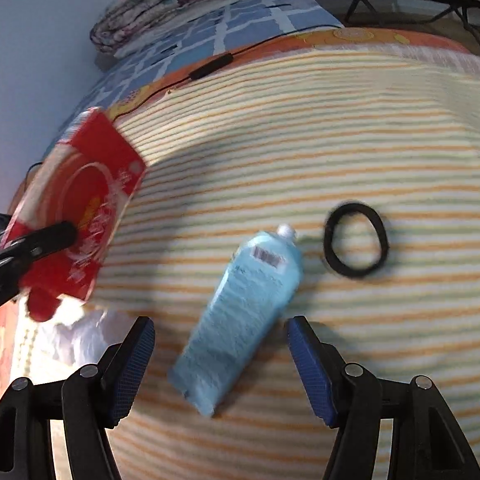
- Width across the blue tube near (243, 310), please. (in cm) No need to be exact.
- around 3 cm
